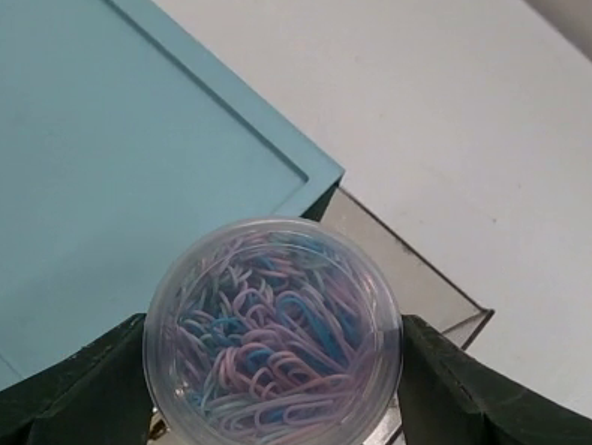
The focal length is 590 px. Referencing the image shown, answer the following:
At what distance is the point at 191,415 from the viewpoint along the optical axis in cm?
12.5

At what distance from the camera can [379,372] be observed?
0.13 m

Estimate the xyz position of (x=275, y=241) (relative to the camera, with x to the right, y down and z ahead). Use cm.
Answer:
(-0.5, 0.5, 13.5)

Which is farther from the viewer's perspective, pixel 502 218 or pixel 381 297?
pixel 502 218

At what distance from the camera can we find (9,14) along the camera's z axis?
0.26m

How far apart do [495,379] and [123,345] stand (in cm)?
7.2

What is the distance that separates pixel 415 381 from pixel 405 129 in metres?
0.34

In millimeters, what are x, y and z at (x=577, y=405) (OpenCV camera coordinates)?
(186, 121, 377)

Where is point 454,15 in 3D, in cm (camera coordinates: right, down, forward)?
(12.9, -16.7, 48.6)

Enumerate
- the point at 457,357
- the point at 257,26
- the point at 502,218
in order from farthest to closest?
the point at 257,26
the point at 502,218
the point at 457,357

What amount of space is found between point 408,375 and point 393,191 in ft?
0.98

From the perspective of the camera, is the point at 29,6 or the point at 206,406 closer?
the point at 206,406

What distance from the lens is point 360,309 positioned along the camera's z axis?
0.14 m

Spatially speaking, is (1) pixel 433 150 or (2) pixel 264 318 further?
(1) pixel 433 150

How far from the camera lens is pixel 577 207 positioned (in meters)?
0.43

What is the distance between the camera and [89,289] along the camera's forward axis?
21.8cm

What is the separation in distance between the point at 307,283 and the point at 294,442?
3.6cm

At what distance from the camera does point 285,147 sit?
0.25m

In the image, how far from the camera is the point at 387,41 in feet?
1.53

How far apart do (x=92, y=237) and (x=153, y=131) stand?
5.2 cm

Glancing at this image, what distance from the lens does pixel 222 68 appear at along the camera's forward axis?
0.848 feet

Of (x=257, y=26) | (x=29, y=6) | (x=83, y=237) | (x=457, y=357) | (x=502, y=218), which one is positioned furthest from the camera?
(x=257, y=26)

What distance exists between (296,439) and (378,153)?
0.32 m
